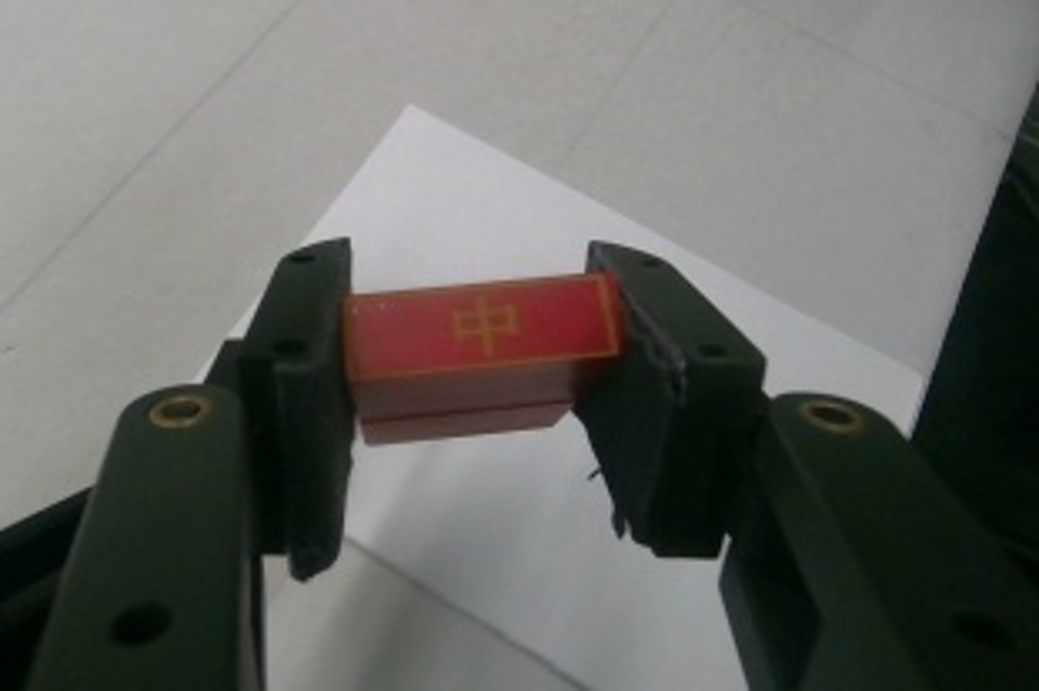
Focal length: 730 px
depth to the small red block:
9.1 cm.
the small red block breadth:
3.5 cm.
